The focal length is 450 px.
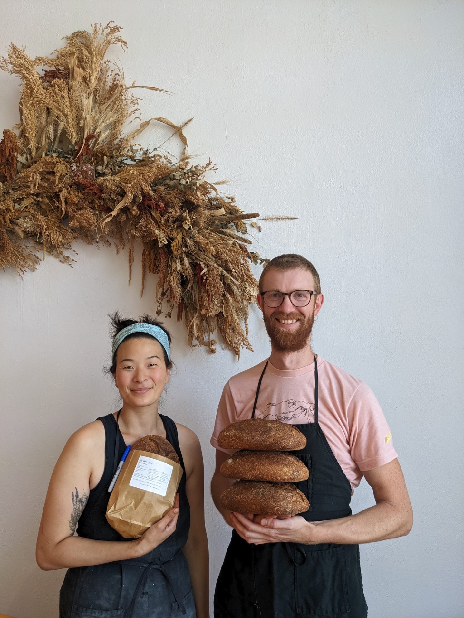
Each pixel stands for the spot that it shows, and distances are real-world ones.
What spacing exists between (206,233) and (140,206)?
13.0 inches

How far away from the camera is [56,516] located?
4.77ft

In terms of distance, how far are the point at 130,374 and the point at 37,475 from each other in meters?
1.01

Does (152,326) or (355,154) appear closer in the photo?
(152,326)

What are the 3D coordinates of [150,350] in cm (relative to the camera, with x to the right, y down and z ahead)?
(-30, 15, 167)

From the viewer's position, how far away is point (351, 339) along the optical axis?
2.23 metres

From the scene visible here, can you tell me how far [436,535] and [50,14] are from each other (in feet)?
10.8

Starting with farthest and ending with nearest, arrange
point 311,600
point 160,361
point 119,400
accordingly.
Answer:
point 119,400 → point 160,361 → point 311,600

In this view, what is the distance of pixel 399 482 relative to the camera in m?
1.50

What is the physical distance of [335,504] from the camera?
1.48 meters

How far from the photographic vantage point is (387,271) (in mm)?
2236

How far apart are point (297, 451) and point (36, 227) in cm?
157

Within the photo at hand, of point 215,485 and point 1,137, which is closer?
point 215,485

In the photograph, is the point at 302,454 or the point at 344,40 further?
the point at 344,40

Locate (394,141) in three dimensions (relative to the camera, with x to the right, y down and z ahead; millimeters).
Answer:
(819, -845, 2279)

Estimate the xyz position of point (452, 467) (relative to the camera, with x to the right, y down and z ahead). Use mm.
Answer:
(1039, 747, 2131)

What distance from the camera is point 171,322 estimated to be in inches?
88.7

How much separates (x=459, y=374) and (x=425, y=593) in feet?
3.38

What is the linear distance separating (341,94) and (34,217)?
5.41ft

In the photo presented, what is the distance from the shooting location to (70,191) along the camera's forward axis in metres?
2.11

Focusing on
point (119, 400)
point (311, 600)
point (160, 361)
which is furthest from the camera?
point (119, 400)

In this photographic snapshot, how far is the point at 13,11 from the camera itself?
8.02ft

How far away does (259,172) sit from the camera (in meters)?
2.33
